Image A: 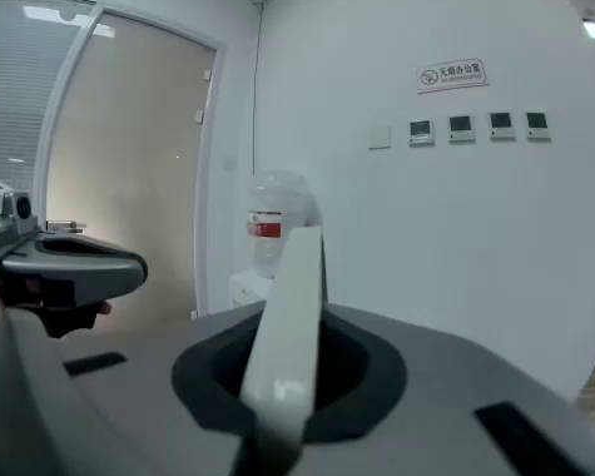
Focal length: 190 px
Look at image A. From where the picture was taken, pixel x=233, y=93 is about 110 cm away.
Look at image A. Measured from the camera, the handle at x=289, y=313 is 8 cm away.
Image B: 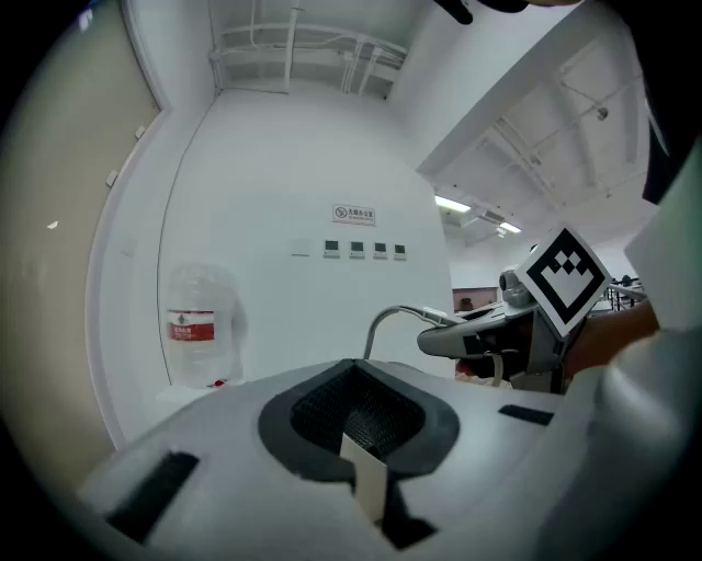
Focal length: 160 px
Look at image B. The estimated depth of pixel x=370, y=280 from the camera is 86 cm.
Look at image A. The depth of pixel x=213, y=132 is 109 cm.
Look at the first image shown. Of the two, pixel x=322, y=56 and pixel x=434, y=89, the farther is pixel x=322, y=56.
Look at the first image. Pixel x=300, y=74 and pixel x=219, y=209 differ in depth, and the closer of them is pixel x=300, y=74.
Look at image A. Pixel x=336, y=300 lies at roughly 83 cm from the camera.
